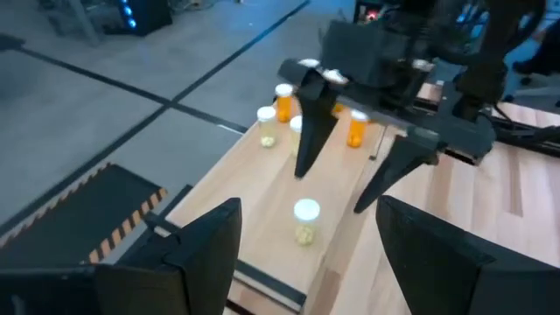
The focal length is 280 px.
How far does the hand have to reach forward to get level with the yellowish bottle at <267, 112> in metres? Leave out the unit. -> 0.311
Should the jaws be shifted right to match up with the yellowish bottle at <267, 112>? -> No.
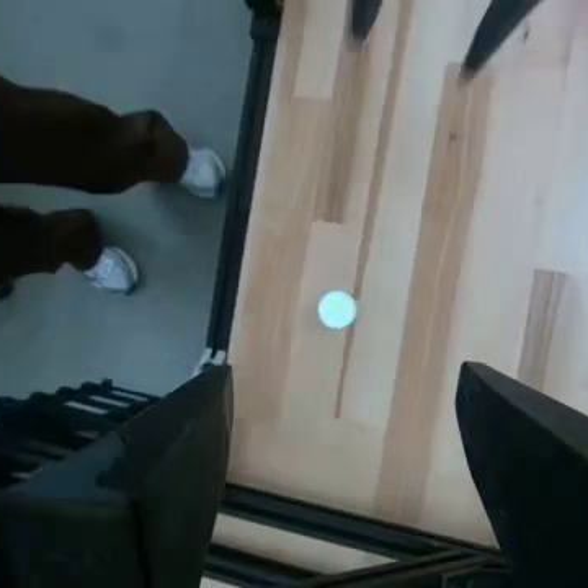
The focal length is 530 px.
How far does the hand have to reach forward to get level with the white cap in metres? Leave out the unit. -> 0.246
